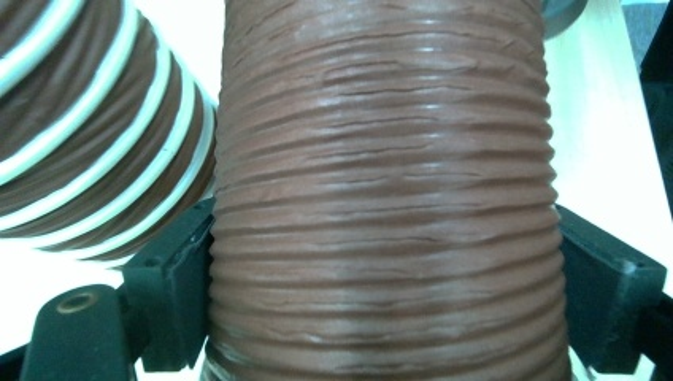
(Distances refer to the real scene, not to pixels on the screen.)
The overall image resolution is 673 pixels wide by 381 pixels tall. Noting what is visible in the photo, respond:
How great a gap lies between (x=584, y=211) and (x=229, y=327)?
16.4cm

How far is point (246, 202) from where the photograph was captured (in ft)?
0.210

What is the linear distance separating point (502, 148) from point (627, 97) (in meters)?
0.176

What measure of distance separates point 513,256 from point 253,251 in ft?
0.144

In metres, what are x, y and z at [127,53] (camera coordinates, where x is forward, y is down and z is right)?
(0.089, -0.036, -0.055)

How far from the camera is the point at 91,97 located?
3.21 inches

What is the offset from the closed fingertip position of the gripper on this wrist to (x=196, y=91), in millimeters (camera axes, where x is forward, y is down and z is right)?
(11, -44, -61)

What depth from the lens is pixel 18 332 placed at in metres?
0.187

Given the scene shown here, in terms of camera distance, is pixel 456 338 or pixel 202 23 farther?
pixel 202 23

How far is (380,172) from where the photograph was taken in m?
0.054

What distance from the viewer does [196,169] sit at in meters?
0.122

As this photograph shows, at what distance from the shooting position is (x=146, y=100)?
98 millimetres

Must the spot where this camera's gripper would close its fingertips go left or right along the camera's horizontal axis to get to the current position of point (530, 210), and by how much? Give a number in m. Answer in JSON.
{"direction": "right", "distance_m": 0.024}

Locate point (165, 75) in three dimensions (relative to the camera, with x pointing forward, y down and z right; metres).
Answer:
(0.105, -0.035, -0.052)

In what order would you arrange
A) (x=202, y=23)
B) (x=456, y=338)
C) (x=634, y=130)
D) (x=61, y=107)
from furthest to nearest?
(x=202, y=23) > (x=634, y=130) > (x=61, y=107) > (x=456, y=338)

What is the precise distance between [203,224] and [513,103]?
67 mm

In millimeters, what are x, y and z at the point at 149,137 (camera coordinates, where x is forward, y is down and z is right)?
(102, -16, -55)

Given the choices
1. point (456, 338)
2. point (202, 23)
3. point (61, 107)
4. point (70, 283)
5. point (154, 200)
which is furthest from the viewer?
point (202, 23)

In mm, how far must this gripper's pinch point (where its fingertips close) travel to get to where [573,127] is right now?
136

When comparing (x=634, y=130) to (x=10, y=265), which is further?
(x=10, y=265)

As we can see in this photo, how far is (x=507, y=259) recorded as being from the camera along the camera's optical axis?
55 mm

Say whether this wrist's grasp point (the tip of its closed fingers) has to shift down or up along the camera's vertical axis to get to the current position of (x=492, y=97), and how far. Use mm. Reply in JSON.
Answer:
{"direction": "up", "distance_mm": 23}

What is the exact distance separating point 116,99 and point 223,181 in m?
0.044

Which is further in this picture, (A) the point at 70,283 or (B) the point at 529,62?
(A) the point at 70,283

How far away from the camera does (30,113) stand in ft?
0.243

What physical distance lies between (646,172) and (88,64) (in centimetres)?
21.7

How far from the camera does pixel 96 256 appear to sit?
0.386ft
